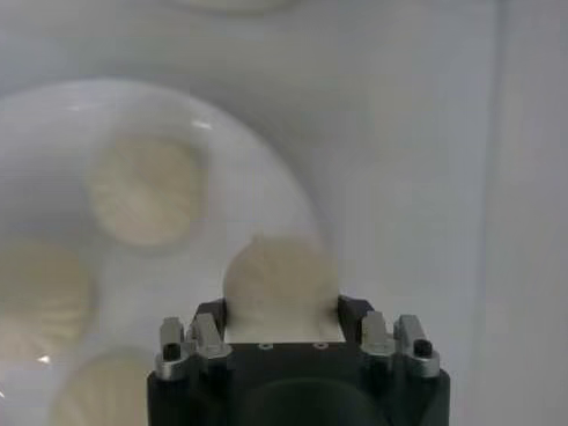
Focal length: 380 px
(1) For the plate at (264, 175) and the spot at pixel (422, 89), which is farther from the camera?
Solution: The spot at pixel (422, 89).
